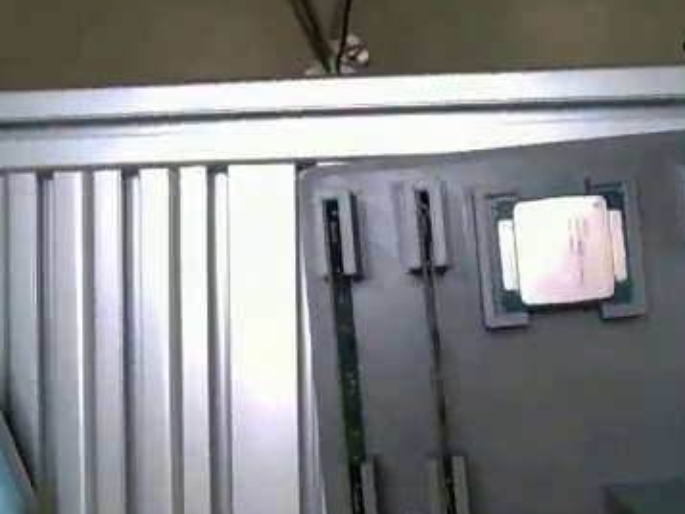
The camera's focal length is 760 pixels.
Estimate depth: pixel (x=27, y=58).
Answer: I'd say 122.4 centimeters.
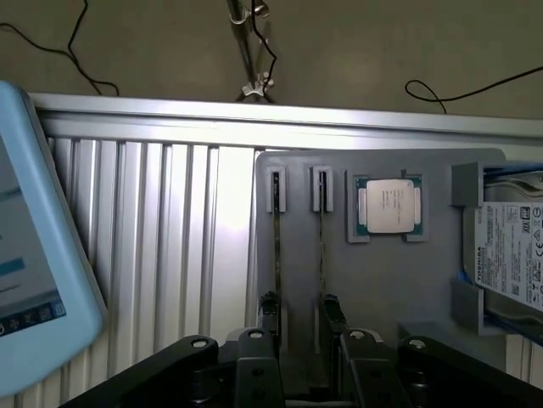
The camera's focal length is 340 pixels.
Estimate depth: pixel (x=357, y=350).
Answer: I'd say 9.6 centimeters.
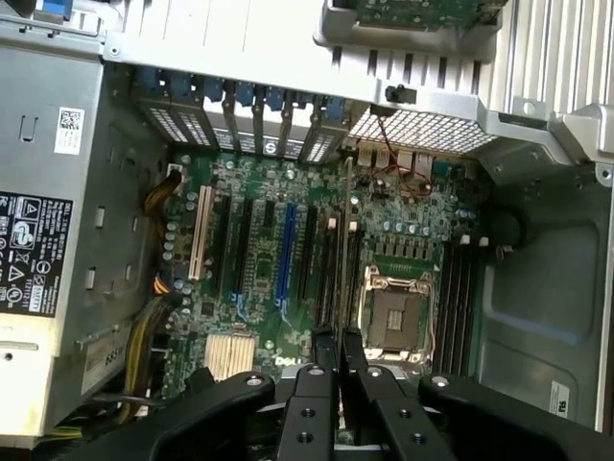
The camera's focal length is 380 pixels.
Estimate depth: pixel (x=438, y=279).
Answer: I'd say 38.1 centimeters.
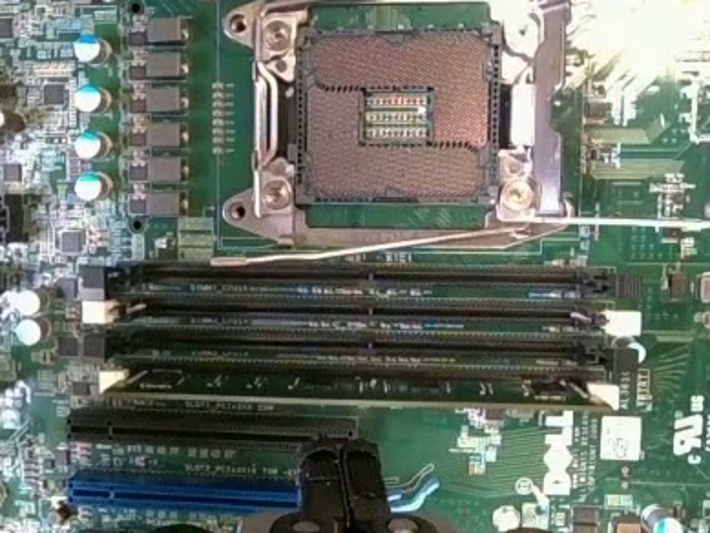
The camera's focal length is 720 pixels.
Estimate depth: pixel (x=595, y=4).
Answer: I'd say 20.8 centimeters.
